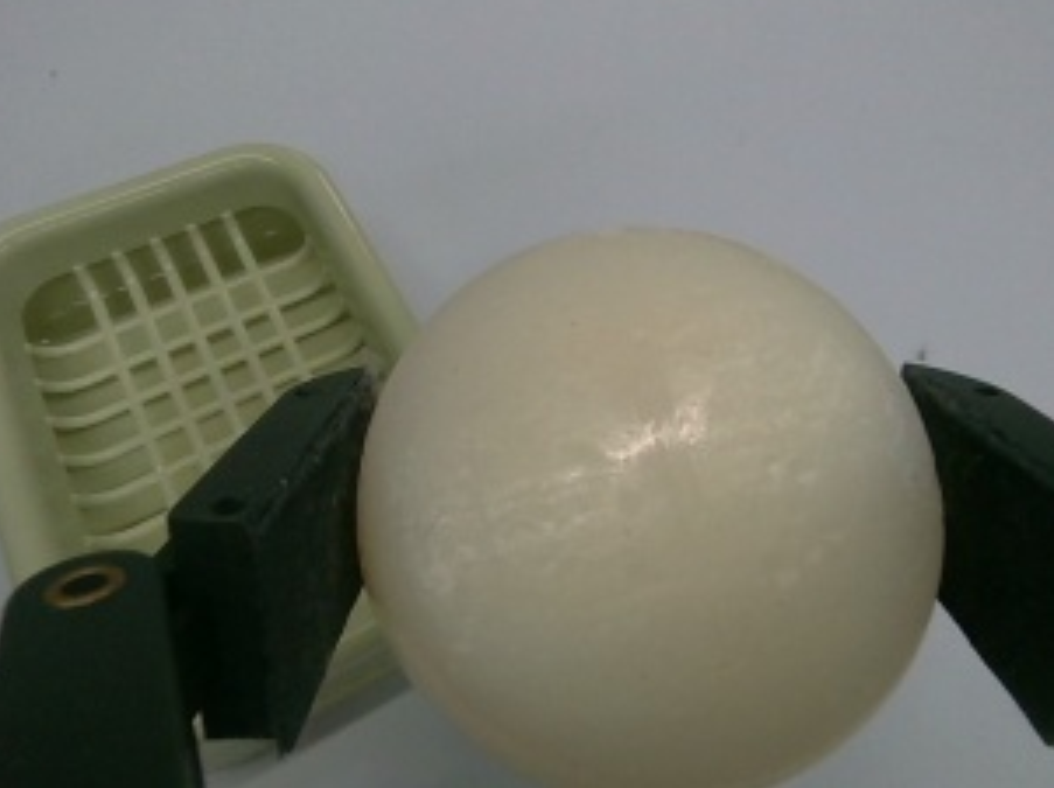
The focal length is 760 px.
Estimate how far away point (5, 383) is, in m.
0.149
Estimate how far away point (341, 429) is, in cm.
8.2
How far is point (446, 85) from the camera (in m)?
0.242
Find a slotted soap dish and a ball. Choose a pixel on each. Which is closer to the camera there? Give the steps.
Slotted soap dish: at (166, 295), depth ~ 17.7 cm
Ball: at (653, 516), depth ~ 7.2 cm
Compare the depths: 7.2 < 17.7
Closer: ball
